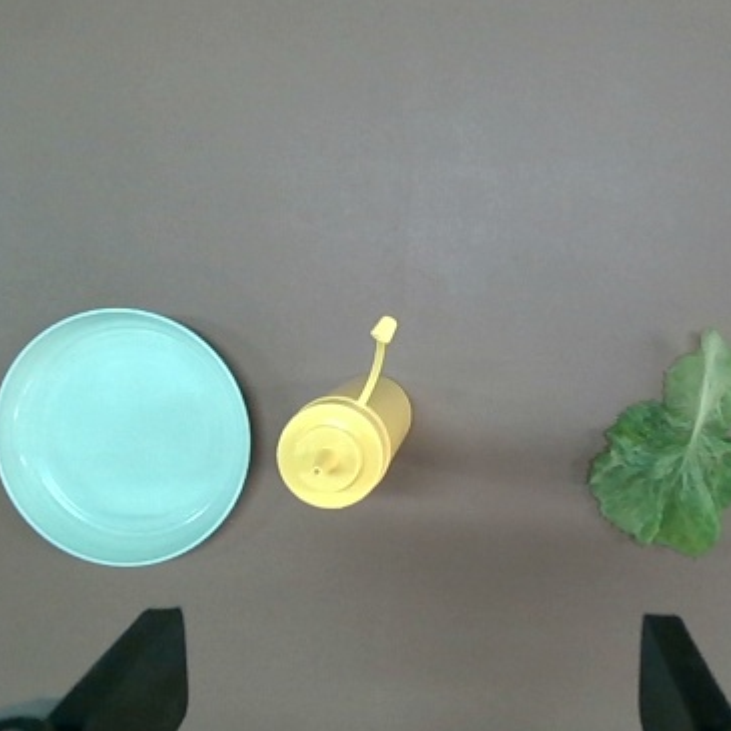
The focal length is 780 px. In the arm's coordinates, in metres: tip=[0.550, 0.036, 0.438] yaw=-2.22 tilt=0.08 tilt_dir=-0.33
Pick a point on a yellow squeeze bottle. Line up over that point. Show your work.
Yellow squeeze bottle: at (339, 443)
Going straight down, the gripper lands at: (467, 405)
Error right in the picture ≈ -0.067 m
Error up in the picture ≈ -0.002 m
Picture right, in the arm's axes = (cos(yaw), sin(yaw)) = (cos(-2.22), sin(-2.22)) = (-0.605, -0.797)
Picture up, in the arm's axes = (-sin(yaw), cos(yaw)) = (0.797, -0.605)
Move = error right × picture right + error up × picture up = -0.067 × (-0.605, -0.797) + (-0.002) × (0.797, -0.605) = (0.039, 0.055) m
New position = tip + move = (0.550, 0.036) + (0.039, 0.055) = (0.589, 0.091) m
Length of the move = √(0.039² + 0.055²) = 0.067 m
Lined up to begin with (within 0.02 m)? 0.067 ≥ 0.02, so no
